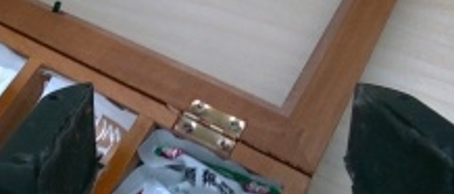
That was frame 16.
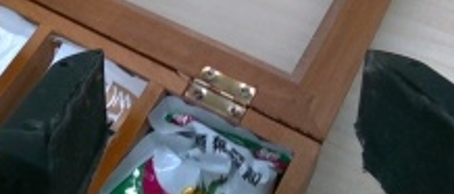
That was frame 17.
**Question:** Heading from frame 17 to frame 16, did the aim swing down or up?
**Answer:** up

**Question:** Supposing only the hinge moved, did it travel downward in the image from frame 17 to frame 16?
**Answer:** yes

